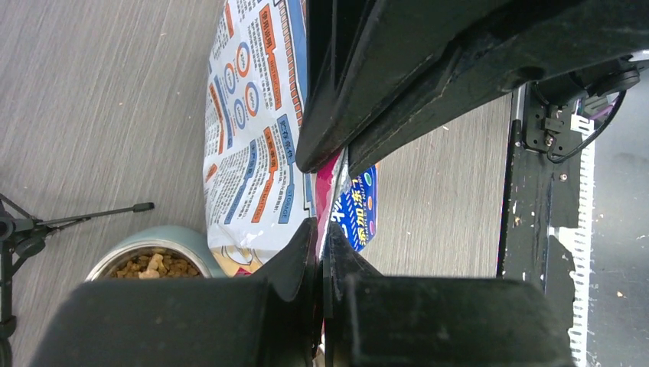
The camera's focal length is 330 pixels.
Looking through the camera, pixel column 541, row 139 is about 47.1 centimeters away.
Pixel column 558, row 119 has a depth from the camera of 47.8 centimeters.
Between pixel column 536, row 130 and pixel column 323, row 262, the one more in the foreground is pixel column 323, row 262.
